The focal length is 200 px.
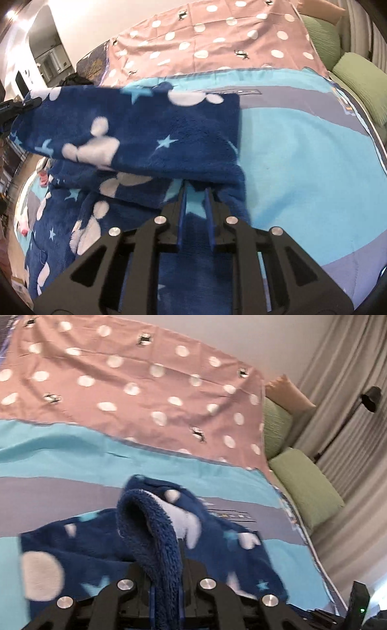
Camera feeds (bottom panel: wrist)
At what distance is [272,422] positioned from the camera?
124.3 centimetres

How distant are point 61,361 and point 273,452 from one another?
4.452 feet

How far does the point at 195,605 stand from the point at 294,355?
5.551 ft

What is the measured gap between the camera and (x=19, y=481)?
0.281 metres

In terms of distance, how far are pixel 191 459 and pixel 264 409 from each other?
750 millimetres

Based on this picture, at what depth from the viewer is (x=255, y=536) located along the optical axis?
1.324 feet

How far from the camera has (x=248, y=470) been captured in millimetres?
896

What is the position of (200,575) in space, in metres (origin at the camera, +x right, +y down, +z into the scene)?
(0.004, 0.043, 0.079)

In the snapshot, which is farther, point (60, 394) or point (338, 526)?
point (338, 526)

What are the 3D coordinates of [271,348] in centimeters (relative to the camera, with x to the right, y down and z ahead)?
(56.4, -86.5, 113.6)

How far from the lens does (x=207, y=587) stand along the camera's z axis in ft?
0.228

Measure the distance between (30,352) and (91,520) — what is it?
85.5 cm

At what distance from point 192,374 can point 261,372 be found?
1.955 ft

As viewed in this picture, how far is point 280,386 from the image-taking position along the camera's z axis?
3.780ft

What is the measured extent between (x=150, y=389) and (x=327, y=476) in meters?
1.195

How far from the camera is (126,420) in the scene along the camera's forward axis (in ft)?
2.067

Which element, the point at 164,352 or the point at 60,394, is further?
the point at 164,352

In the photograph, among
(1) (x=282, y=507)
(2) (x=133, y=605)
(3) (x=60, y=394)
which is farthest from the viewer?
(1) (x=282, y=507)

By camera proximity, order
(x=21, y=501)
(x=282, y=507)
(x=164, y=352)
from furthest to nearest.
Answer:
(x=164, y=352), (x=282, y=507), (x=21, y=501)

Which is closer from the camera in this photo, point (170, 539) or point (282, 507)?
point (170, 539)

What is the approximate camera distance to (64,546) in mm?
204

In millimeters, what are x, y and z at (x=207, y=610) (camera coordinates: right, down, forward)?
(6, 49, 60)

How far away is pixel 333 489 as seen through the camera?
985 millimetres
